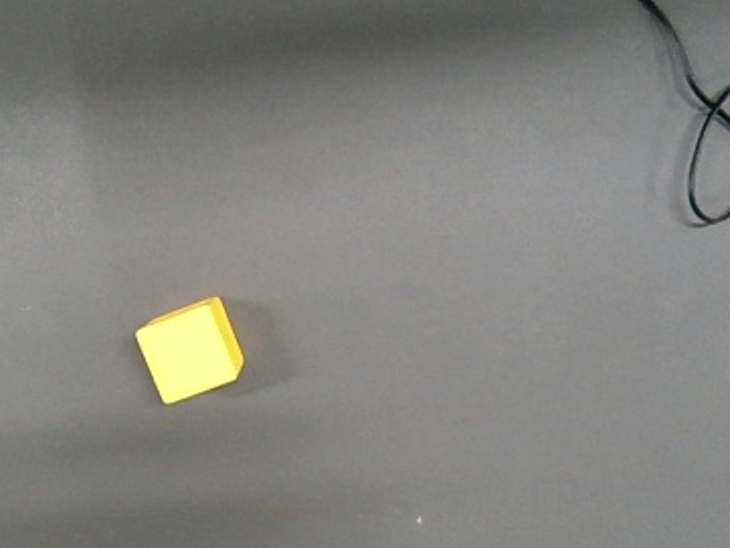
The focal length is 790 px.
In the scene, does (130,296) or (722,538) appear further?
(722,538)

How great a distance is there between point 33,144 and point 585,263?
376 mm

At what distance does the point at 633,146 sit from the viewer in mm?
533

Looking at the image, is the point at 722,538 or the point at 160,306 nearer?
the point at 160,306

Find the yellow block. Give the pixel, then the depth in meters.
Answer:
(189, 350), 0.478 meters

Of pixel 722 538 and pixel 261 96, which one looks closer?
pixel 261 96

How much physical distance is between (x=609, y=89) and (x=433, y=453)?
265mm

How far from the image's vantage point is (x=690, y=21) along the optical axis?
52.9 cm

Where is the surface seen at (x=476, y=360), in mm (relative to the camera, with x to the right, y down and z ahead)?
(74, 60, 539)

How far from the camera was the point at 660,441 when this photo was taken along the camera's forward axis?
550 millimetres

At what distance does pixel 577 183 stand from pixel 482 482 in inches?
8.32

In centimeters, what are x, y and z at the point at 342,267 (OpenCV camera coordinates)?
(-1.6, -0.3, 52.8)

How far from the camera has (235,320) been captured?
527mm

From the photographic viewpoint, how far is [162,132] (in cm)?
51.5

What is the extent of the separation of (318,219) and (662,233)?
8.88 inches

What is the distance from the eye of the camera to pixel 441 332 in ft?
1.758

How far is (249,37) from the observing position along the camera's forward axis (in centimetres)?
51.4

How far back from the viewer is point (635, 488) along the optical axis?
0.552 metres
